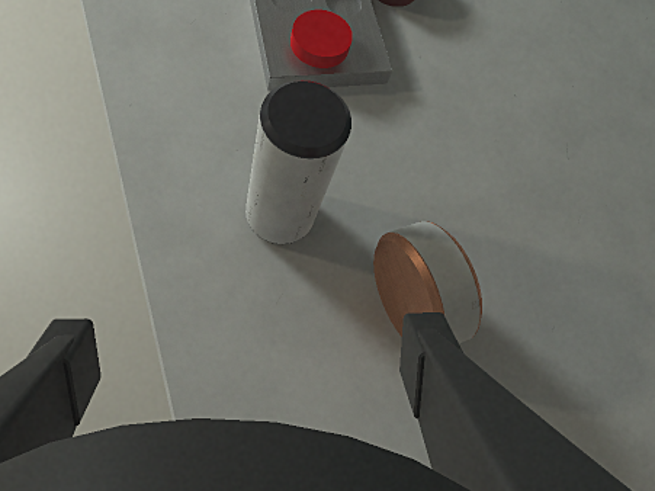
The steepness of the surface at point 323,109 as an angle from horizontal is 0°.
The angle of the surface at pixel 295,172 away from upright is 0°.
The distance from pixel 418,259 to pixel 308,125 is 10.8 cm.
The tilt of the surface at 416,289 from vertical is 0°.
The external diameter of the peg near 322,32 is 5.2 cm.
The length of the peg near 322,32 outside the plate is 1.4 cm.
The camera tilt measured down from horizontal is 65°.
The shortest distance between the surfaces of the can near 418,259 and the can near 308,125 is 4.7 cm.
